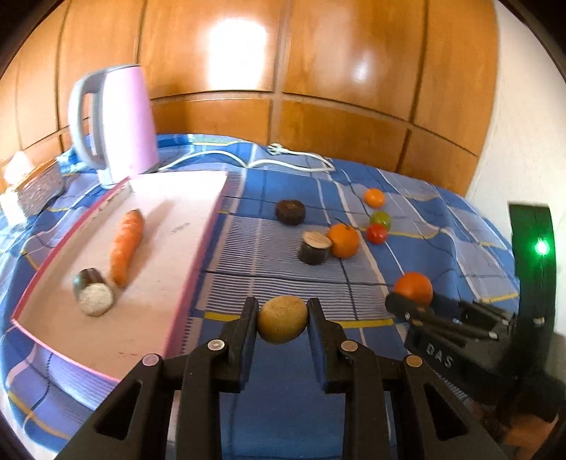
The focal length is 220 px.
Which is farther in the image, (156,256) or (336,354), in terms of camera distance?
(156,256)

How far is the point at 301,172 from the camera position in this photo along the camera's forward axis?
1.291 ft

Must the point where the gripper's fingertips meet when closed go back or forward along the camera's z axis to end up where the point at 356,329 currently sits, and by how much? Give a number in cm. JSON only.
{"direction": "forward", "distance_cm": 3.3}

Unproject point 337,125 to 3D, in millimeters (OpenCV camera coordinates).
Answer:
(145, -311, 486)

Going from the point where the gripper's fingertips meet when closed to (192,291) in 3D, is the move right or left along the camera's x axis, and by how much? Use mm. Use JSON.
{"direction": "left", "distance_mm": 72}

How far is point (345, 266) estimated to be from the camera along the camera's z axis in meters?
0.23

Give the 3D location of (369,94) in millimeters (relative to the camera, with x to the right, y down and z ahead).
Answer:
(229, -391, 425)

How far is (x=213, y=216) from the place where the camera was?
230mm

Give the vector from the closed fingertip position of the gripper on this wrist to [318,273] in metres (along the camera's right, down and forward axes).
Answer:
(0.037, -0.008, 0.081)

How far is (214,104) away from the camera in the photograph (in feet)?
1.43

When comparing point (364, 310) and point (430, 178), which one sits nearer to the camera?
point (364, 310)

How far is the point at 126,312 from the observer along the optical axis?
14.2cm

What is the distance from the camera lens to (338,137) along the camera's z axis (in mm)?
507

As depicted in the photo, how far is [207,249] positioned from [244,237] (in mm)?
45

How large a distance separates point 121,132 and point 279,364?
41.6 cm

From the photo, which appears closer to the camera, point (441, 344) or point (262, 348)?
point (441, 344)

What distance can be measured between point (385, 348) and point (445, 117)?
27.50 inches

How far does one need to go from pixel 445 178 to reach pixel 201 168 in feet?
2.48

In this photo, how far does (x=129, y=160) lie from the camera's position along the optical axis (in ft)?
0.99

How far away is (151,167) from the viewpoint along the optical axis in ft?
1.16

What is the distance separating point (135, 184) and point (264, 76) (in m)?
0.38

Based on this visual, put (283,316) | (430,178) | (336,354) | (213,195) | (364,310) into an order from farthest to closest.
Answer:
(430,178) > (213,195) > (364,310) > (283,316) > (336,354)

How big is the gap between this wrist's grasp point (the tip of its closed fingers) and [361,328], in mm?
82

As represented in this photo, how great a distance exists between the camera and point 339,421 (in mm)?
100

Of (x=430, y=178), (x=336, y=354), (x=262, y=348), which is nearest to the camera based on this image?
(x=336, y=354)

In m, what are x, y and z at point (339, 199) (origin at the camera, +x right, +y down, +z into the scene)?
(0.098, -0.078, 0.349)

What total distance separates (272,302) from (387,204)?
0.35 meters
